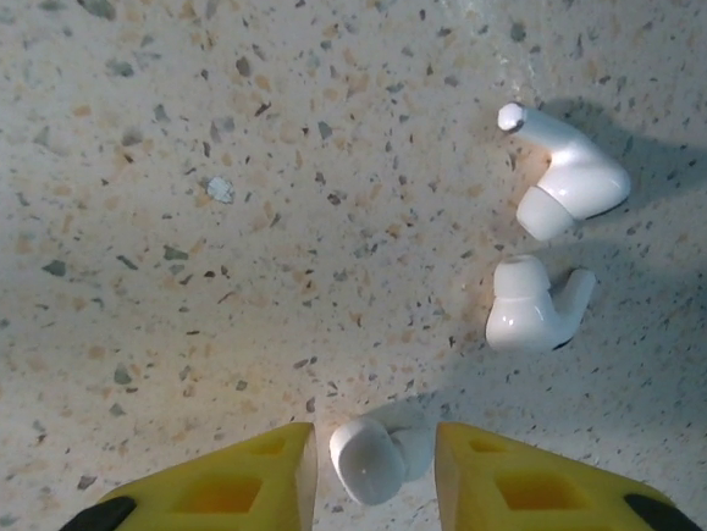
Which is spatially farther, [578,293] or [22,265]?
[578,293]

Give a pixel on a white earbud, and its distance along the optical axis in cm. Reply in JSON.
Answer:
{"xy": [370, 462], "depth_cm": 10.6}

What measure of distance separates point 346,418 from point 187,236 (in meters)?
0.056

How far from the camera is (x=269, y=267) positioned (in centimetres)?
9.0

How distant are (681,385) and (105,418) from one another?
17.6 cm

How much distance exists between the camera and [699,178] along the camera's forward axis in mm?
123

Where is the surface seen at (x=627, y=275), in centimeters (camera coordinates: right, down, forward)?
(7.5, 0.3, 12.7)

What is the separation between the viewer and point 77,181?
0.074 metres

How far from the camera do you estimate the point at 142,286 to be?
0.083 metres

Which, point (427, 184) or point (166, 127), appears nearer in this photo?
point (166, 127)

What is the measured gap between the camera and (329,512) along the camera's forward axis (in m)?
0.122

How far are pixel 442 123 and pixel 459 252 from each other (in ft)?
0.092

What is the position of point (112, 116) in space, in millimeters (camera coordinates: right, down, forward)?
(-36, -22, 72)

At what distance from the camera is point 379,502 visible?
10.8 centimetres

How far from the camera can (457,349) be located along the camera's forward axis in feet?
0.378

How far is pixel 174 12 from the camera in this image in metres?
0.069

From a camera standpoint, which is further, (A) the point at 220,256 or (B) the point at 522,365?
(B) the point at 522,365

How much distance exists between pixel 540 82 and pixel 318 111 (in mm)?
47
